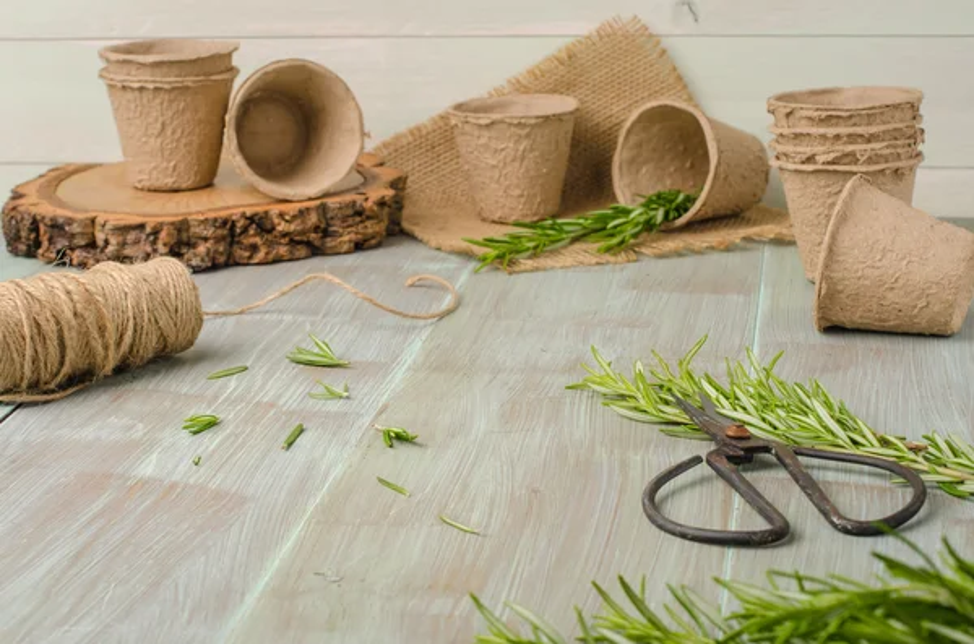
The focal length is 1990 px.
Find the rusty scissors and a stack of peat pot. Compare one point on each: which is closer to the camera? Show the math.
Rusty scissors: pixel (789, 459), depth ≈ 66.0 cm
Stack of peat pot: pixel (841, 151), depth ≈ 84.2 cm
Comparison: 66.0 < 84.2
Closer to the camera: rusty scissors
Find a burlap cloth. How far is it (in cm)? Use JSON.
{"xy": [599, 122], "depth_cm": 101.2}
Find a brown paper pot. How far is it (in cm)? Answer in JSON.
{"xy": [689, 161], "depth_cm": 98.8}
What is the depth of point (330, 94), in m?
0.951
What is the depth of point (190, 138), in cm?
93.8
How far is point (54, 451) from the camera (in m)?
0.712
